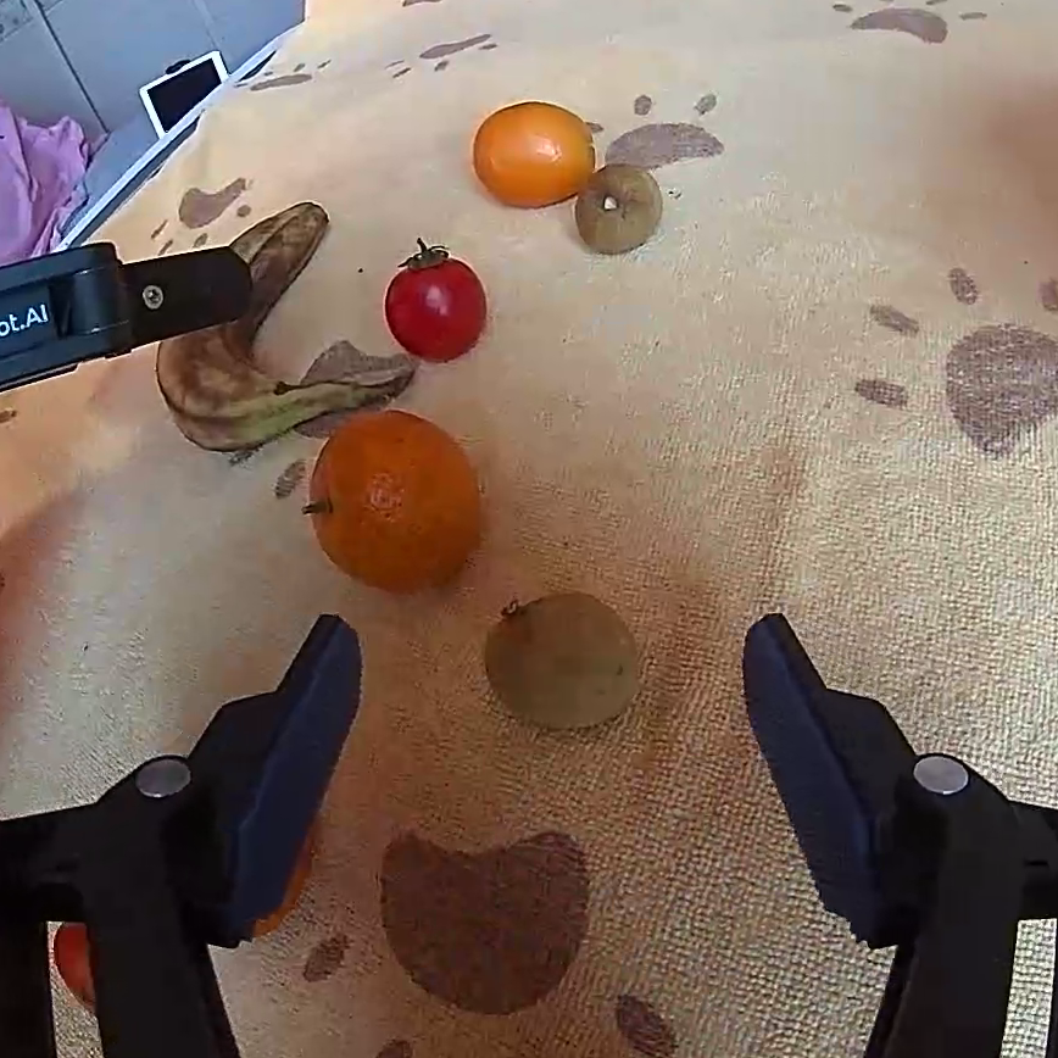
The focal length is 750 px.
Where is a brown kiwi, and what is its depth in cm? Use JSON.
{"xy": [563, 662], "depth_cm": 12.9}
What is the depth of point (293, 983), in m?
0.115
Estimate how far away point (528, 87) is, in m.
0.318
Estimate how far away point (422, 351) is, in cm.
21.4
